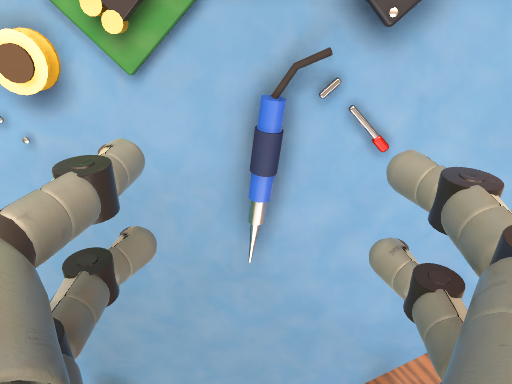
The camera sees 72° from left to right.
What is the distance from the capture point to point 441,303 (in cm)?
10.8

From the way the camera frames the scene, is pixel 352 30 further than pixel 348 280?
No

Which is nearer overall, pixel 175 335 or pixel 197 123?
pixel 197 123

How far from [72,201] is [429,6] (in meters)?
0.386

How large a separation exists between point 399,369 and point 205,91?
55.8cm

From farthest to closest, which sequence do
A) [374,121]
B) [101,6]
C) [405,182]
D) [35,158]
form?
[35,158] → [374,121] → [101,6] → [405,182]

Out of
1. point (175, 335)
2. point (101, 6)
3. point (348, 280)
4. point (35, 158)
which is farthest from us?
point (175, 335)

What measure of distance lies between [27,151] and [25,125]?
3.5 cm

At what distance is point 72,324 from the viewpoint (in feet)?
0.331

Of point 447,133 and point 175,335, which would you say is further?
point 175,335

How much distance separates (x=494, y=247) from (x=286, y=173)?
0.366 m

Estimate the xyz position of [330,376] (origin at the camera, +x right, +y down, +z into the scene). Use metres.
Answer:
(0.129, 0.320, 0.616)

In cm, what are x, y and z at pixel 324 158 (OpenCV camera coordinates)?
(8.3, -4.1, 43.0)

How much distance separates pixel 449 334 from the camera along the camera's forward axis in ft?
0.325

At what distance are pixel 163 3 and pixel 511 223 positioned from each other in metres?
0.367

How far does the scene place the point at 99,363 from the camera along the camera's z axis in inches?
24.90

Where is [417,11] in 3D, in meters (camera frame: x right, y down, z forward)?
(0.160, -0.179, 0.353)

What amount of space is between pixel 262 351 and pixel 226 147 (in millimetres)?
364

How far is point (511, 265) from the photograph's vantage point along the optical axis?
67 mm

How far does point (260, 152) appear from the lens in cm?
39.7

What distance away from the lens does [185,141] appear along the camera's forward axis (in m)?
0.429

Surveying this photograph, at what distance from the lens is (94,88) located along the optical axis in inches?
15.96

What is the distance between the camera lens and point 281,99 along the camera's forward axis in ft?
1.252
